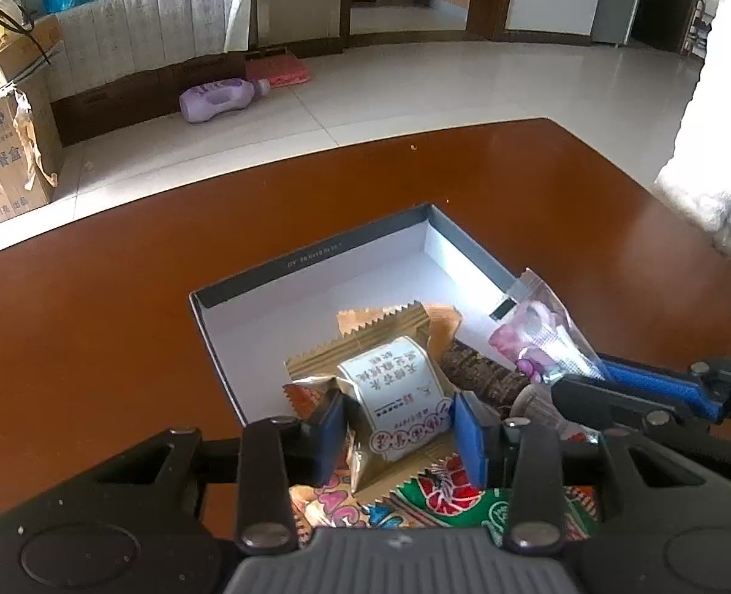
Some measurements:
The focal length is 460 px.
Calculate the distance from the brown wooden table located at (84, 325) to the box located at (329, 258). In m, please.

0.192m

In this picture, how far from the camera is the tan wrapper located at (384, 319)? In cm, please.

15.7cm

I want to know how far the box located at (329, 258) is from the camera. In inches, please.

11.6in

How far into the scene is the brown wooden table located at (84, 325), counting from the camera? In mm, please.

289mm

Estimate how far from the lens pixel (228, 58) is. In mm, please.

1426mm

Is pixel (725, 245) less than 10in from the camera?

No

